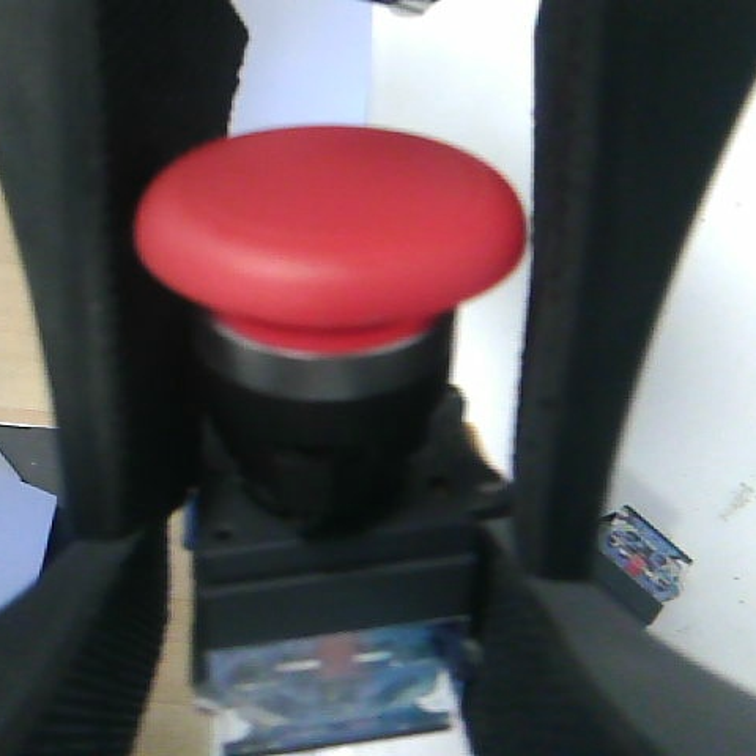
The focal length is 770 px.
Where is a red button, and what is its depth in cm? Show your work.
Pixel: (328, 240)
Edges: (136, 240), (523, 240)
Apparent span = 523 - 136 = 387 px
Actual span ≈ 3.6 cm
Depth = focal length · actual span / apparent span = 770 · 3.6 / 387 = 7.2 cm
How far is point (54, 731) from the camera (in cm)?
7.8
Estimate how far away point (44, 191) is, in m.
0.07
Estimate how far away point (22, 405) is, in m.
1.11
